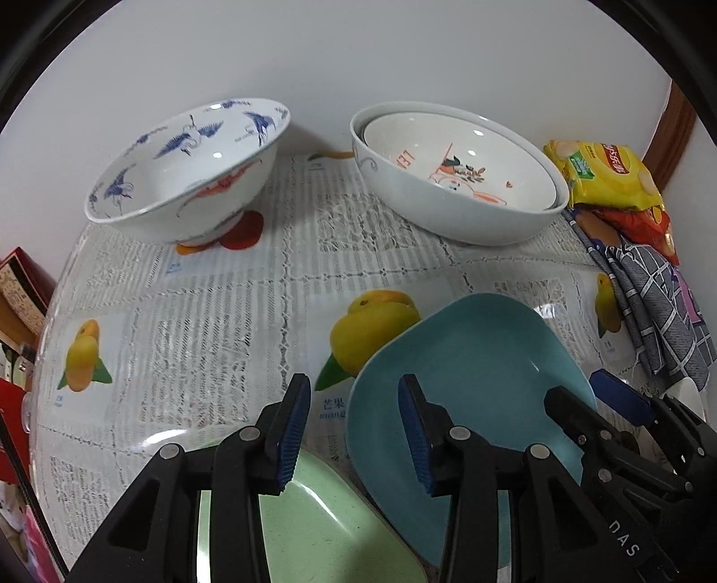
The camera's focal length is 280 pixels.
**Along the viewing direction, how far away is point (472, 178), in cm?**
Roughly 24.4 cm.

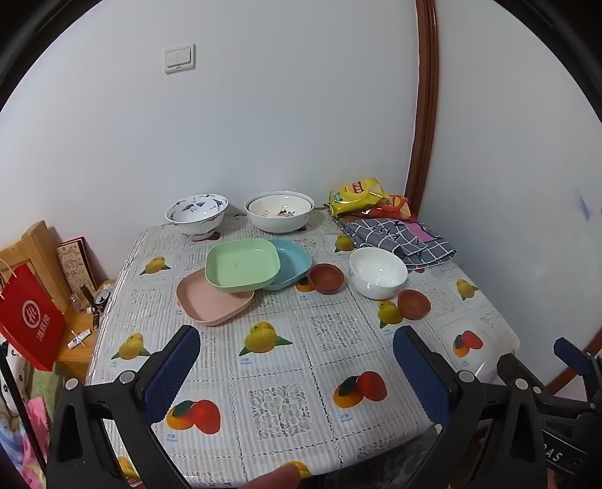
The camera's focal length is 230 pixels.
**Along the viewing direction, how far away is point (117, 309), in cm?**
Roughly 38.2 cm.

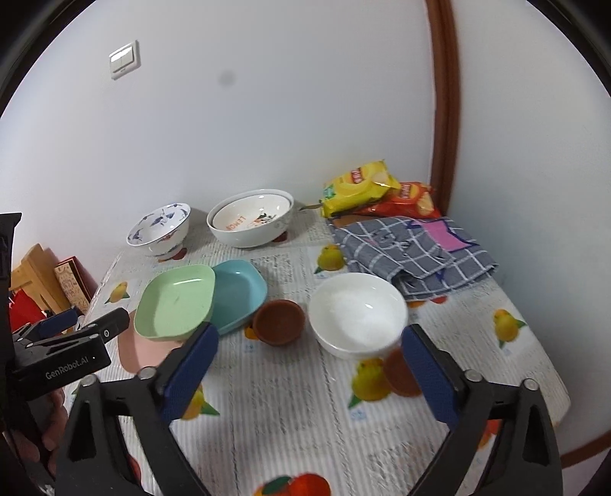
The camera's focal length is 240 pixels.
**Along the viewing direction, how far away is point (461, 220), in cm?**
Roughly 58.3 cm.

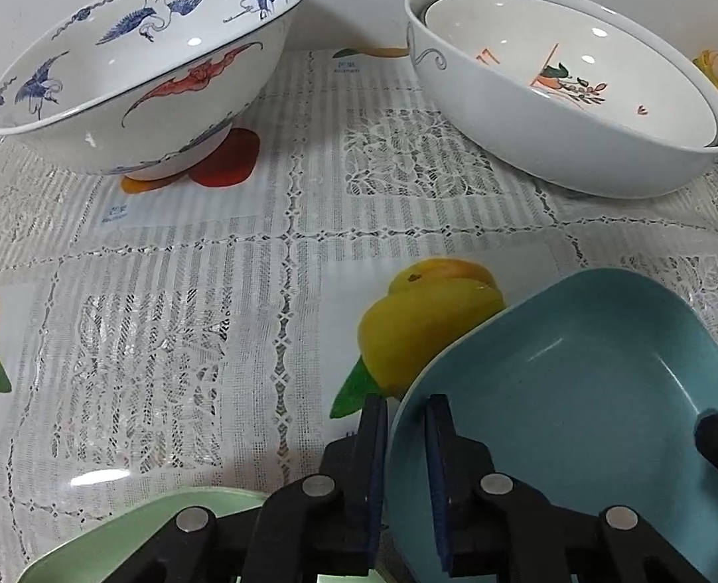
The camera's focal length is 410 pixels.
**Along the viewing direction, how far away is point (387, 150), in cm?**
Roughly 20.2 cm.

